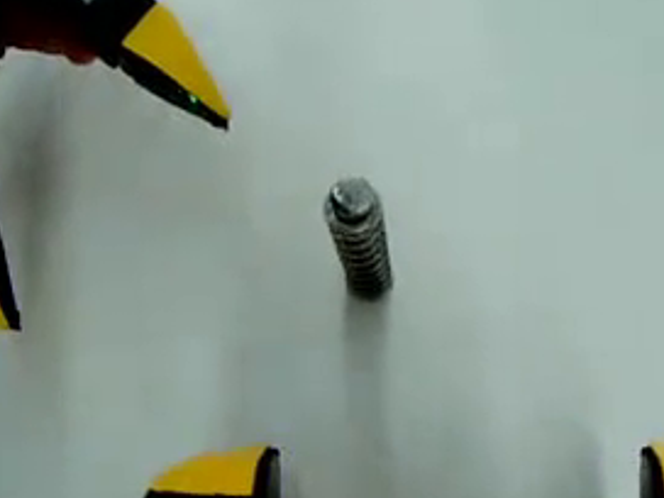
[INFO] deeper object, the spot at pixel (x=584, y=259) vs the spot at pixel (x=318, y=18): the spot at pixel (x=318, y=18)
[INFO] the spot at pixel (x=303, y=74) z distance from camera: 22.9 centimeters
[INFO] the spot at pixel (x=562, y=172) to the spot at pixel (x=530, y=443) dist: 10.6 centimeters
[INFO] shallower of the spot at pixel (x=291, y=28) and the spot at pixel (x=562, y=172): the spot at pixel (x=562, y=172)
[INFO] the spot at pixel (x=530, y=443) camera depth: 14.7 centimeters
